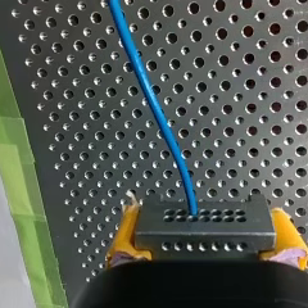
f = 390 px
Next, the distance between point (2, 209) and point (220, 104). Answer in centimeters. Approx. 26.6 centimeters.
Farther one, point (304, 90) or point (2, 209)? Point (2, 209).
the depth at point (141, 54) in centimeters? Approx. 32.2 centimeters.
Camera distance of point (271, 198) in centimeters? Approx. 34.2 centimeters.
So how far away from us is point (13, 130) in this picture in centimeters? Approx. 38.8 centimeters.
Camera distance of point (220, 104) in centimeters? Approx. 32.0 centimeters.
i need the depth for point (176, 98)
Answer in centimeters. Approx. 32.9 centimeters.
